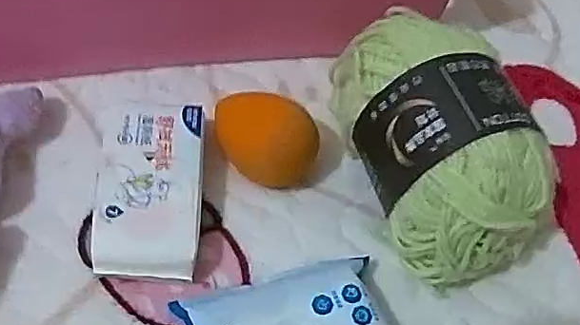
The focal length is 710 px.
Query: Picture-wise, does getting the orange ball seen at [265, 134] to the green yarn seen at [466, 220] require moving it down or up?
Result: Down.
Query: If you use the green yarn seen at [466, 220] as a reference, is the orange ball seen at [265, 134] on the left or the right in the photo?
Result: Left.
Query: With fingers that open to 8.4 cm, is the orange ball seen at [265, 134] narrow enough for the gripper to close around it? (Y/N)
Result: Y.
